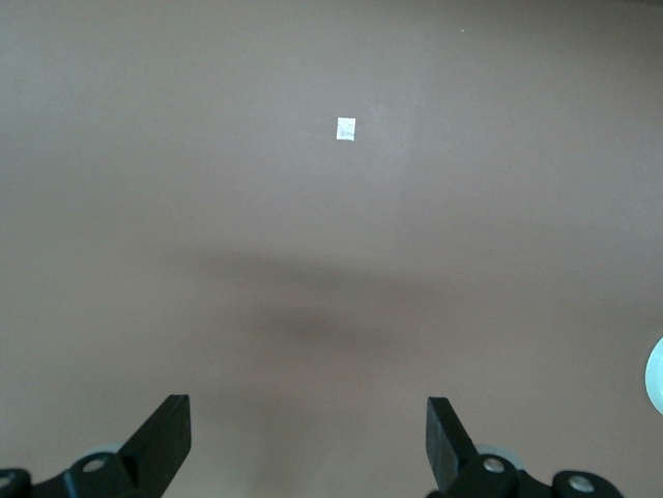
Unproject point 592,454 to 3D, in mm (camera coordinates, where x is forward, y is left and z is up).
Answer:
(622, -402, -315)

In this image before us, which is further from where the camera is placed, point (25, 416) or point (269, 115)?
point (25, 416)

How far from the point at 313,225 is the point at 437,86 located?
252mm

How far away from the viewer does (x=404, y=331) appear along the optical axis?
23.38 inches

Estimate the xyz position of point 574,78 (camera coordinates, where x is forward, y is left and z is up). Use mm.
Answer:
(531, -320, 234)

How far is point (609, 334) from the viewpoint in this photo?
1.935 ft

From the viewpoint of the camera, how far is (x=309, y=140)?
21.72 inches

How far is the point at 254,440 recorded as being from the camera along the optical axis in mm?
628

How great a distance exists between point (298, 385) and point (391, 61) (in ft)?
1.58

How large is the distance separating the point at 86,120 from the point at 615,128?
0.73 metres

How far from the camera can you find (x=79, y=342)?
23.91 inches

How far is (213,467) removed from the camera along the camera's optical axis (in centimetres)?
63.8

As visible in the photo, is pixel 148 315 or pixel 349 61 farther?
pixel 148 315

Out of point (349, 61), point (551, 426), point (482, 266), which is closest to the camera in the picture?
point (349, 61)

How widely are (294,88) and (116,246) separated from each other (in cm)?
34.1

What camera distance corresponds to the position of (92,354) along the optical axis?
2.002ft

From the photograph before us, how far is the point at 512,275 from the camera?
0.58 meters
